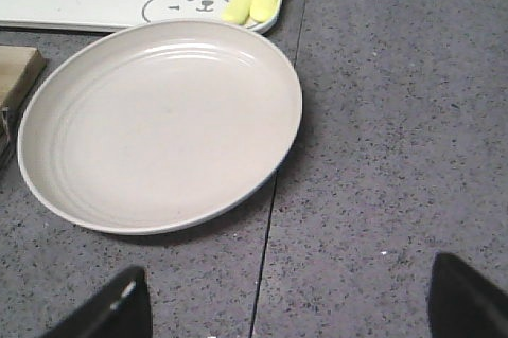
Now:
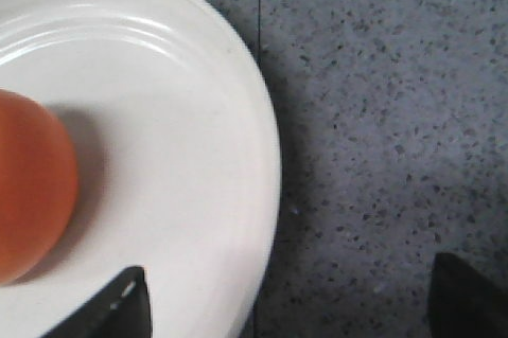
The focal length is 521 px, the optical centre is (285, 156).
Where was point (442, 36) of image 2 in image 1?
[385, 84]
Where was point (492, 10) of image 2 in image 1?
[410, 76]
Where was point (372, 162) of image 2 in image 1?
[343, 130]
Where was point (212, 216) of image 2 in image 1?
[261, 140]
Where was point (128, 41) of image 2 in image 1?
[226, 62]
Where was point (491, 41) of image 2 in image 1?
[407, 89]
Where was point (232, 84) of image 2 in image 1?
[281, 83]
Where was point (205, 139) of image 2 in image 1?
[261, 108]
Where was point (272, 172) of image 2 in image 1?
[297, 115]
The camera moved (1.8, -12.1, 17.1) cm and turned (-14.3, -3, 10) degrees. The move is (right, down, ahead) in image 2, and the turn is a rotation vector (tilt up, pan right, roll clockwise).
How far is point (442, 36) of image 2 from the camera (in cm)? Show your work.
In image 1: (385, 84)
Lens distortion: small
Without the rotation = (385, 84) rotated by (14.3, 3, -10) degrees = (395, -78)
Parallax in y = -78 − 36 = -114 px
Pixels from centre = -78 − 156 = -234 px
Depth = (focal length × move down − pixels from centre × move ahead) ÷ parallax = (521 × (-12.1) − (-234) × 17.1) ÷ (-114) = (-6304.1 − (-4001.4)) ÷ (-114) = -2302.7 ÷ (-114) = 20.2 cm
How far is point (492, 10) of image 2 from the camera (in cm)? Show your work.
In image 1: (410, 76)
Lens distortion: small
Without the rotation = (410, 76) rotated by (14.3, 3, -10) degrees = (421, -93)
Parallax in y = -93 − 10 = -103 px
Pixels from centre = -93 − 156 = -249 px
Depth = (focal length × move down − pixels from centre × move ahead) ÷ parallax = (521 × (-12.1) − (-249) × 17.1) ÷ (-103) = (-6304.1 − (-4257.9)) ÷ (-103) = -2046.2 ÷ (-103) = 19.9 cm
